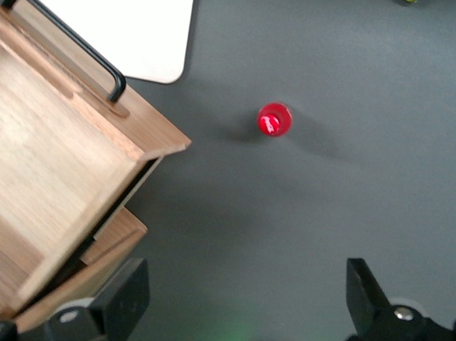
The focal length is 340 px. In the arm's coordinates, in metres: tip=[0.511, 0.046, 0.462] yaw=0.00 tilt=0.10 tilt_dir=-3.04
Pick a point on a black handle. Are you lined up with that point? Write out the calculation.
Black handle: pixel (8, 1)
Where the gripper would land: (287, 142)
Offset right in the picture ~ -0.294 m
Offset up in the picture ~ 0.191 m
Picture right, in the arm's axes = (cos(yaw), sin(yaw)) = (cos(0.00), sin(0.00)) = (1.000, 0.000)
Picture up, in the arm's axes = (-sin(yaw), cos(yaw)) = (0.000, 1.000)
Move = offset right * picture right + offset up * picture up = -0.294 * (1.000, 0.000) + 0.191 * (0.000, 1.000) = (-0.294, 0.191) m
New position = tip + move = (0.511, 0.046) + (-0.294, 0.191) = (0.217, 0.237) m
Distance to move = sqrt((-0.294)**2 + 0.191**2) = 0.351 m
Lined up (within 0.02 m)? 0.351 >= 0.02, so no
